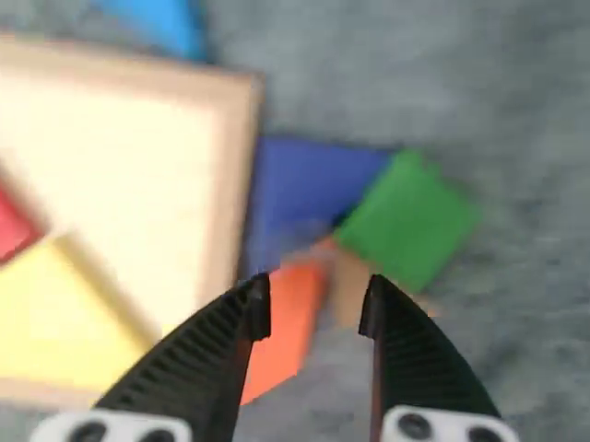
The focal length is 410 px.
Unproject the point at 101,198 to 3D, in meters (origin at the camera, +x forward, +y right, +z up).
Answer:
(0.139, -0.067, 0.008)

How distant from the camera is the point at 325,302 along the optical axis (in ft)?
0.473

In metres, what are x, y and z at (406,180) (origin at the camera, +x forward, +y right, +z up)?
(0.129, 0.032, 0.013)

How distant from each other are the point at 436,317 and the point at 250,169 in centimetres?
8.4

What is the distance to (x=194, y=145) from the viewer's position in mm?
137

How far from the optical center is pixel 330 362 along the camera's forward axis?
0.150 m

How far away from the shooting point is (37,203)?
0.138 meters

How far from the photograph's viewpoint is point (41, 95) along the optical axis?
13.6cm

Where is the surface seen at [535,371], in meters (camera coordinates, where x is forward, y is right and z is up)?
(0.152, 0.084, -0.055)

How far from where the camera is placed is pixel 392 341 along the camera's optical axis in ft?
0.320

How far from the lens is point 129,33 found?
135mm

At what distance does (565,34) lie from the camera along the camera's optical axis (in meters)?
0.138

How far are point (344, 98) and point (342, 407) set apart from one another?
0.361 feet

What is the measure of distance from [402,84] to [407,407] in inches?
3.99

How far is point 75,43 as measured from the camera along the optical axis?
135 mm

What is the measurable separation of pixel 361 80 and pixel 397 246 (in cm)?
5.6

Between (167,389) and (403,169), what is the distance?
0.089m

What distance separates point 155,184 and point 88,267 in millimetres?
37
